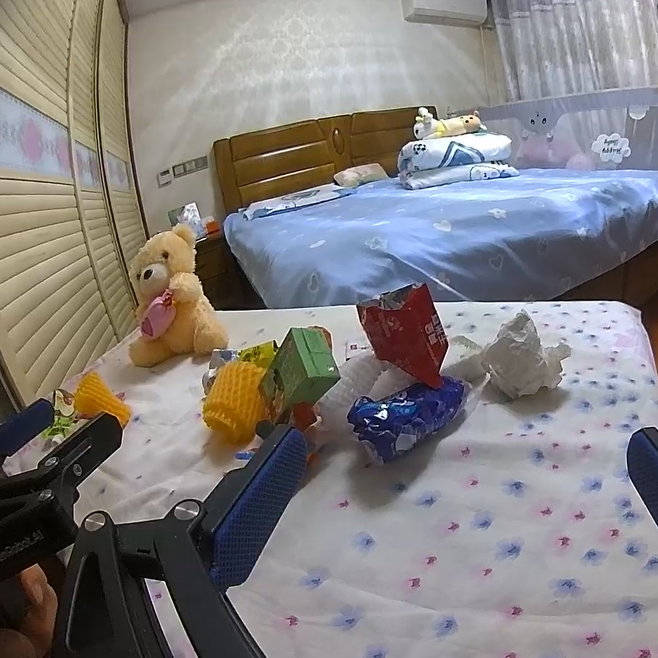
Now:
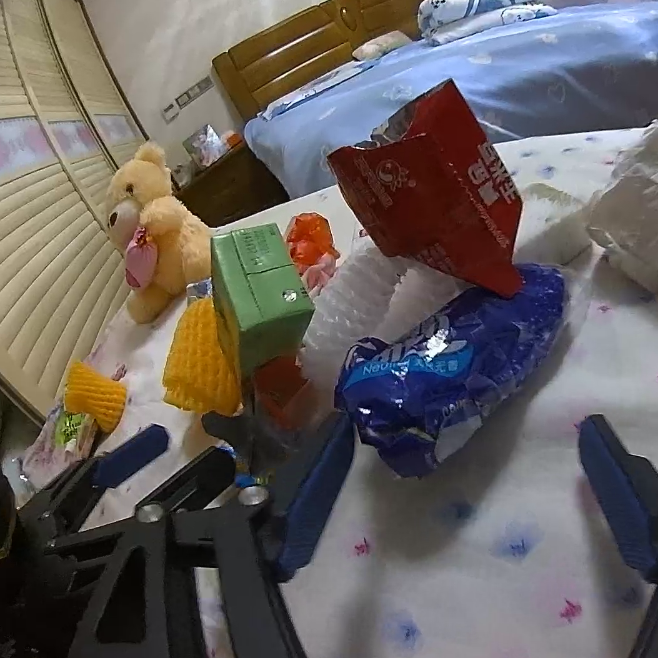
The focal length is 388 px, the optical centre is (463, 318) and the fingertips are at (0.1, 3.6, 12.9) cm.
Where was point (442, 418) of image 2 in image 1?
[400, 429]
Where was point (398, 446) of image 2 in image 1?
[380, 437]
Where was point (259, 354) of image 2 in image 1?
[303, 395]
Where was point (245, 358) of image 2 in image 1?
[295, 396]
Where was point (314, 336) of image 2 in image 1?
[332, 393]
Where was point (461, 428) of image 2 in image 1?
[408, 437]
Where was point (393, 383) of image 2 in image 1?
[381, 411]
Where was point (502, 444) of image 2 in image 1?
[423, 459]
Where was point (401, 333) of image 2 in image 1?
[381, 397]
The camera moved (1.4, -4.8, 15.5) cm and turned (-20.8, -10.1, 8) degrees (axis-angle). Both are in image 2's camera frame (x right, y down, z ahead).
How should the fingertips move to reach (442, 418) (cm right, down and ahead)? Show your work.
Same point in image 1: (400, 429)
Lens distortion: small
With the camera's turn undone = (400, 429) rotated by (20.8, 10.1, -8) degrees = (476, 287)
Disparity in y = 287 - 418 = -131 px
Pixels from centre = 287 - 318 = -31 px
Depth = (focal length * move down - pixels from centre * move ahead) / disparity = (388 * (-4.8) - (-31) * 15.5) / (-131) = (-1862.4 - (-480.5)) / (-131) = -1381.9 / (-131) = 10.5 cm
Right of the camera = (x - centre x) * depth / focal length = (442 - 463) * 10.5 / 388 = -0.6 cm
Down from the camera = (y - centre y) * depth / focal length = (418 - 318) * 10.5 / 388 = 2.7 cm
From the fingertips = (right, down, depth) - fingertips = (-0.6, 2.7, 10.5) - (0.1, 3.6, 12.9) = (-0.7, -0.9, -2.4) cm
Is that point where the fingertips would close? maybe
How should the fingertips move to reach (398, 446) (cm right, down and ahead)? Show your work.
Same point in image 1: (380, 437)
Lens distortion: small
With the camera's turn undone = (380, 437) rotated by (20.8, 10.1, -8) degrees = (459, 297)
Disparity in y = 297 - 446 = -149 px
Pixels from centre = 297 - 318 = -21 px
Depth = (focal length * move down - pixels from centre * move ahead) / disparity = (388 * (-4.8) - (-21) * 15.5) / (-149) = (-1862.4 - (-325.5)) / (-149) = -1536.9 / (-149) = 10.3 cm
Right of the camera: about -1.8 cm
Down from the camera: about 3.6 cm
From the fingertips = (right, down, depth) - fingertips = (-1.8, 3.6, 10.3) - (0.1, 3.6, 12.9) = (-1.9, 0.0, -2.6) cm
Is that point where the fingertips would close? maybe
